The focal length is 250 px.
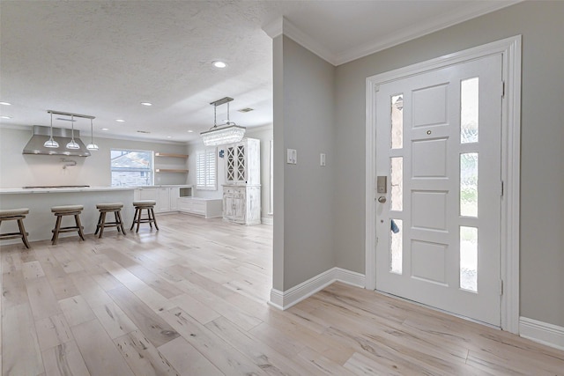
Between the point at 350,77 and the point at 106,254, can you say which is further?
the point at 106,254

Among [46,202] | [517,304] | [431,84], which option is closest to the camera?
[517,304]

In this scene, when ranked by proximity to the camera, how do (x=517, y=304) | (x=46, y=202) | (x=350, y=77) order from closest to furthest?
1. (x=517, y=304)
2. (x=350, y=77)
3. (x=46, y=202)

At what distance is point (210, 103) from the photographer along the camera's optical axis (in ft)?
14.6

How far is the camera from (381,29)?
87.6 inches

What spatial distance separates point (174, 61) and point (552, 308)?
3984mm

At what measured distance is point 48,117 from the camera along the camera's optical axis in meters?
5.34

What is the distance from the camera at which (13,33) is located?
226cm

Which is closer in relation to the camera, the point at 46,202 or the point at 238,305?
the point at 238,305

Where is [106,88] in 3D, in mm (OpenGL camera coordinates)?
(-2585, 1464, -3672)

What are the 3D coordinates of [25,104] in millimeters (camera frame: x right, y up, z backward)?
(-4484, 1461, -4359)

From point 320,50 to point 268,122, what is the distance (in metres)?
3.80

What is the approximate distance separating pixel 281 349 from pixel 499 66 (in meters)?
2.55

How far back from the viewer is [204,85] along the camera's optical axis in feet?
11.9

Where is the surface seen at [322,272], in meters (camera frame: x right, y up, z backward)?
(0.42, -0.89, -2.62)

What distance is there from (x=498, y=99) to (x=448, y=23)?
759mm

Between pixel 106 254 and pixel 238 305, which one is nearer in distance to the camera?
pixel 238 305

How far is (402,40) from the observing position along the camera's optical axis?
90.0 inches

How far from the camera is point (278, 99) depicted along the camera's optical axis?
2.20 metres

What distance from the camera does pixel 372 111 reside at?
2.48 meters

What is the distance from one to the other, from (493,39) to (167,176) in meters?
9.07

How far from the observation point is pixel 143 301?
7.52 ft

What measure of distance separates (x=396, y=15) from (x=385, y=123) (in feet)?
2.86
